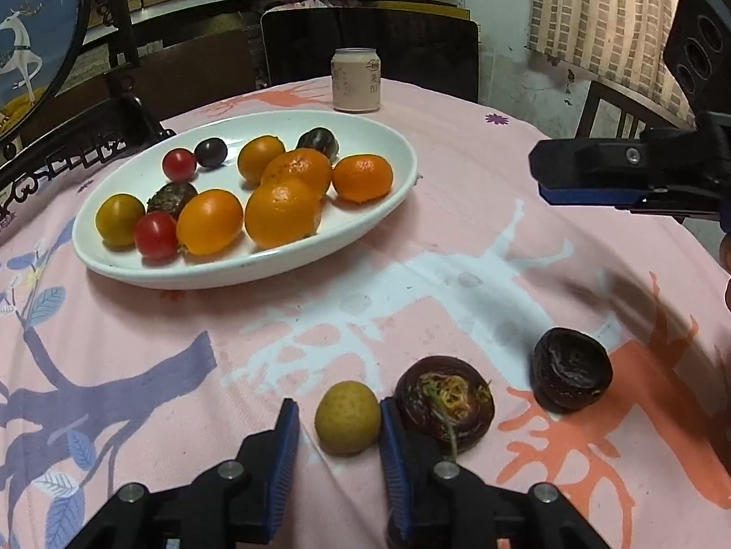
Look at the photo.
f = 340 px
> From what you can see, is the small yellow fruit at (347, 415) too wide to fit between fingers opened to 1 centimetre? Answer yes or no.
yes
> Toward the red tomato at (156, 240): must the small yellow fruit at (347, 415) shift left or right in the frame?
left
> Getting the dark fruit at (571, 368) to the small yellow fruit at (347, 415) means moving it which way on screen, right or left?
left
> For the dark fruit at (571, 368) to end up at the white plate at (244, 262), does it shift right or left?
left
